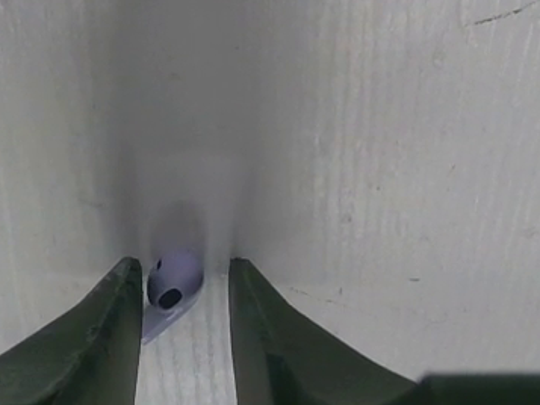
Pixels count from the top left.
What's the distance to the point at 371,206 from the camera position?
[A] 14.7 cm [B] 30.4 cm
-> A
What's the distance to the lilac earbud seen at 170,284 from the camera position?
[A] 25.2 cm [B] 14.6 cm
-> B
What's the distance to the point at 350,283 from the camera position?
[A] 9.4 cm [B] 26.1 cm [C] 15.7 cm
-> C
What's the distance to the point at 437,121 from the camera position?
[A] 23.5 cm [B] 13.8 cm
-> B
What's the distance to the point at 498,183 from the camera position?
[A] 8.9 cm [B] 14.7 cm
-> B
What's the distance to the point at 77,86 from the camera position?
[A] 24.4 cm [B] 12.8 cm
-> B
